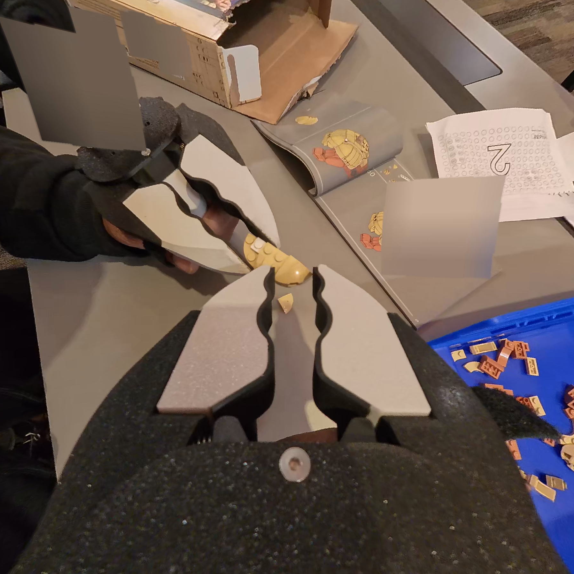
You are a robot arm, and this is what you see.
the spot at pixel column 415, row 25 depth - 431 mm.
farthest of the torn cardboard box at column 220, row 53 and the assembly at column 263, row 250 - The torn cardboard box.
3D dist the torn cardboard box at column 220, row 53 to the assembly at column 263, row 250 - 291 mm.
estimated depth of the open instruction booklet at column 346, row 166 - 286 mm.
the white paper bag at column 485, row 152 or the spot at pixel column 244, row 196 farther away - The white paper bag at column 485, row 152.
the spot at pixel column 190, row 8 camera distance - 303 mm.
